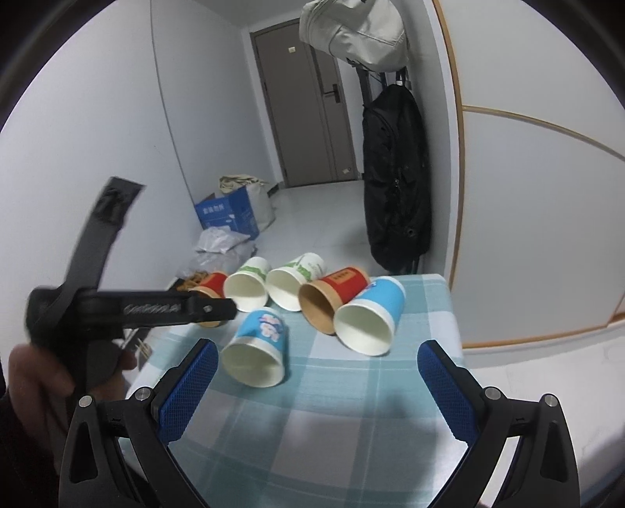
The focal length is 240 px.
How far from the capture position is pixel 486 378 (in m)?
0.549

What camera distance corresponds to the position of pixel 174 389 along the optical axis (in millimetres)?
68

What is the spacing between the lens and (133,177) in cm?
91.0

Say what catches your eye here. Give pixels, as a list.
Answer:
- white panelled wall (527, 195)

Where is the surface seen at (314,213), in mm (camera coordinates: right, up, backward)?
(-38, 452, -1864)

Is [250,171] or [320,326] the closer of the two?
[320,326]

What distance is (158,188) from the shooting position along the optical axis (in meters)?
1.087

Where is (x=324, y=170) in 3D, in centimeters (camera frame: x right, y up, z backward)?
(5.9, 112.3, -252.6)

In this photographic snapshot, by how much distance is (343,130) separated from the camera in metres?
2.208

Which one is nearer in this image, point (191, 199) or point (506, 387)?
point (506, 387)

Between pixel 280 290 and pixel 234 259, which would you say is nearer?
pixel 280 290

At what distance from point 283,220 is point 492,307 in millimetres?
1636

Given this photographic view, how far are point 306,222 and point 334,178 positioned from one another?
42.43 inches

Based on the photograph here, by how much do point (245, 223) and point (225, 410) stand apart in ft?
4.644

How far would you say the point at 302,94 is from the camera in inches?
79.86

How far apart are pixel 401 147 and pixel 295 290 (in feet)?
1.185

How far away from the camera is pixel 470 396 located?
6.3 centimetres

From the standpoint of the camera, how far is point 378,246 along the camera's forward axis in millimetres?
593
